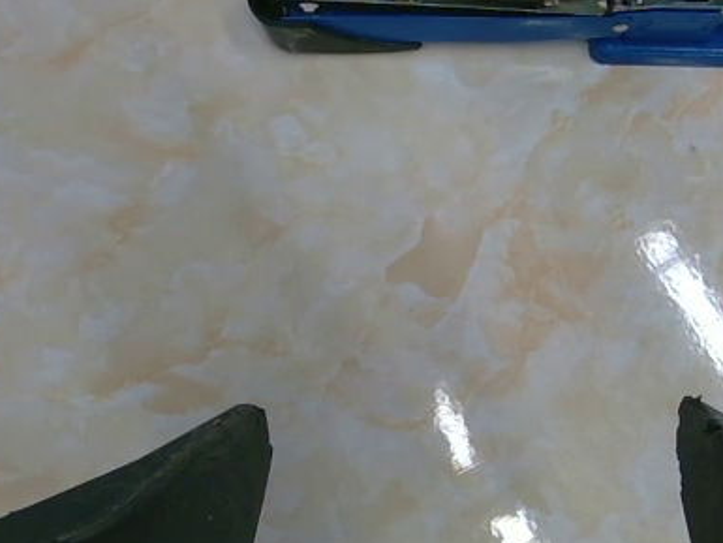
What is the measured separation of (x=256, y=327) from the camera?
29.6cm

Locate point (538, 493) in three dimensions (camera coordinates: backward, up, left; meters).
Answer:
(-0.279, -0.088, -0.070)

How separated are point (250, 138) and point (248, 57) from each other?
0.034 m

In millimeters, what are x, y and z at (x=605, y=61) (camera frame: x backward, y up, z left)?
(-305, 89, -103)

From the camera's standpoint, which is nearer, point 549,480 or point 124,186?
point 549,480

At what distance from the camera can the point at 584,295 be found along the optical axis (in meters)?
0.291

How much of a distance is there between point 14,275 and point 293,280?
108mm

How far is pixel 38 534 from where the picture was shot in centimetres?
8.6

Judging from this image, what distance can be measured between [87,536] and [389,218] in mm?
226

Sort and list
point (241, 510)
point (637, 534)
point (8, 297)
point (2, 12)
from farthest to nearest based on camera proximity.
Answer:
1. point (2, 12)
2. point (8, 297)
3. point (637, 534)
4. point (241, 510)

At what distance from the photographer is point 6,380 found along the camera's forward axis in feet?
0.977

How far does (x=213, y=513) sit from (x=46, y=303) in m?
0.208

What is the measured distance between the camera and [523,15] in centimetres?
29.0

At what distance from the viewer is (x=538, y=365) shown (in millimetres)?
288

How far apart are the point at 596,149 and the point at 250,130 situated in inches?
5.61

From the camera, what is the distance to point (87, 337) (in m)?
0.299

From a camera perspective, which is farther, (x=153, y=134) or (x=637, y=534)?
(x=153, y=134)

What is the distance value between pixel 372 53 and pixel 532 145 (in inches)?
3.01

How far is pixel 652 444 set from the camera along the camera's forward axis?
279 millimetres

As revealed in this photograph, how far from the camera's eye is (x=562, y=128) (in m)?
0.304

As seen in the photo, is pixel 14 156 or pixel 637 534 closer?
pixel 637 534

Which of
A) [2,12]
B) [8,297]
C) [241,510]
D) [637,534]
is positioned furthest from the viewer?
[2,12]

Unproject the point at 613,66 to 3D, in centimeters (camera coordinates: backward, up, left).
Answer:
(-30.8, 8.7, -10.7)
